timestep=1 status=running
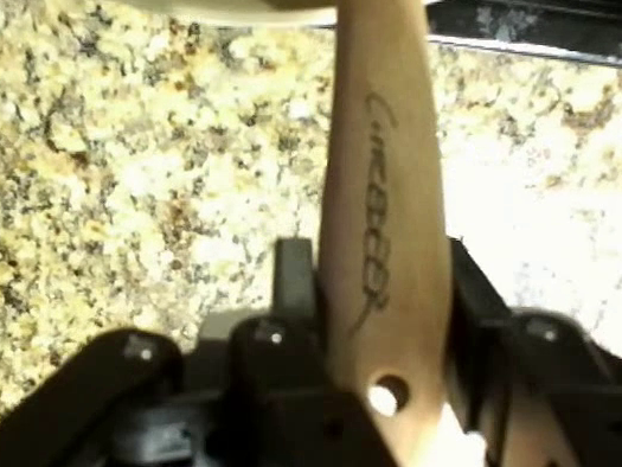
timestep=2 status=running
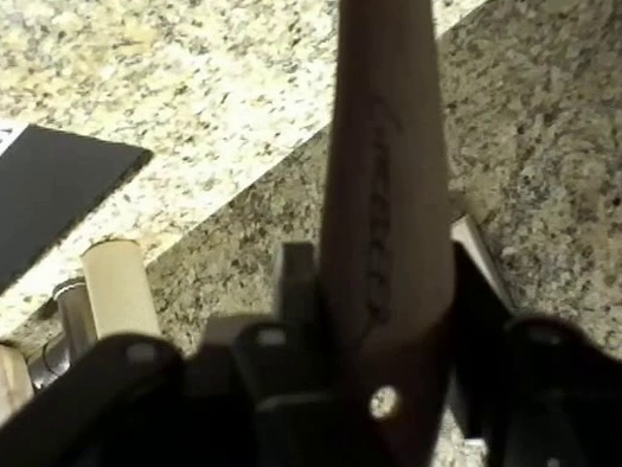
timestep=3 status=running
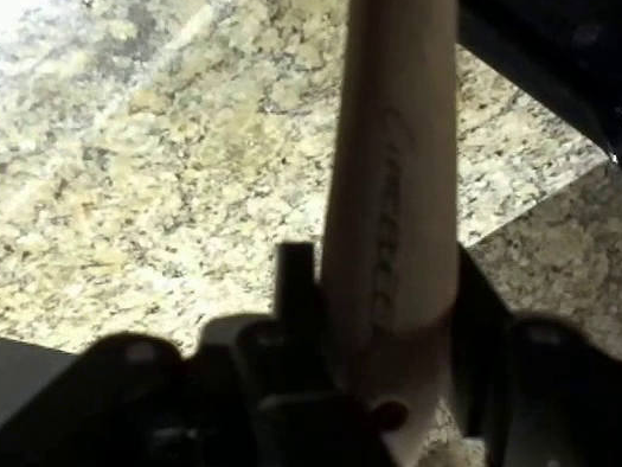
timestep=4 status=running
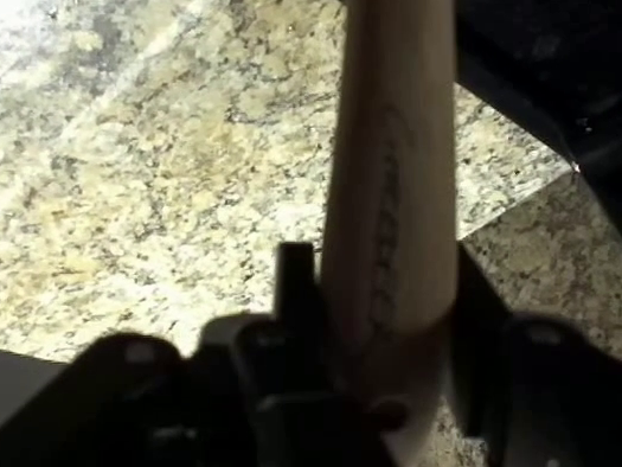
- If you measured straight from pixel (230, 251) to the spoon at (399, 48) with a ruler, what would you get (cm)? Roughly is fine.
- Approximately 48 centimeters
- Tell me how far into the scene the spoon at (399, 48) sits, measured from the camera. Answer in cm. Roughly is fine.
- Approximately 14 centimeters
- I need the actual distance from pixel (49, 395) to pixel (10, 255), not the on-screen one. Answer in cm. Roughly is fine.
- Approximately 47 centimeters
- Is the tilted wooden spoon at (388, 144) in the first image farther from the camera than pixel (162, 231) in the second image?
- No
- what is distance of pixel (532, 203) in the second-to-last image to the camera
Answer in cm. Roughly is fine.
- Approximately 65 centimeters
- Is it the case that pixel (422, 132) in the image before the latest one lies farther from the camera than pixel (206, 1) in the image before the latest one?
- No
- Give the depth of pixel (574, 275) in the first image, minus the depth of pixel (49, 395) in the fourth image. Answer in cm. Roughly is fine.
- 32 centimeters
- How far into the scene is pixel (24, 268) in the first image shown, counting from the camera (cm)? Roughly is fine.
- Approximately 39 centimeters
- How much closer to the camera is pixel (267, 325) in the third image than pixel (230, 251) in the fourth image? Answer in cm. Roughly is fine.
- 48 centimeters
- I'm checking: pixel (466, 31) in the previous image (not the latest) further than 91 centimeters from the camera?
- No
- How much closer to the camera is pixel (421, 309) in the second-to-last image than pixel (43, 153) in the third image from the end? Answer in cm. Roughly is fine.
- 74 centimeters
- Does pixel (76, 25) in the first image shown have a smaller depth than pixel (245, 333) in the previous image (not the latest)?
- No
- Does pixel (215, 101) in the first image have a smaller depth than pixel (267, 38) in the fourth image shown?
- Yes
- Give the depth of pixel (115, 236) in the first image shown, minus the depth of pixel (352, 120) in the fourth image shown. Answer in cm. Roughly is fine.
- 24 centimeters
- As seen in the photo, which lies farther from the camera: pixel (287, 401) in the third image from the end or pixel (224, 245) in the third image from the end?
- Pixel (224, 245) in the third image from the end
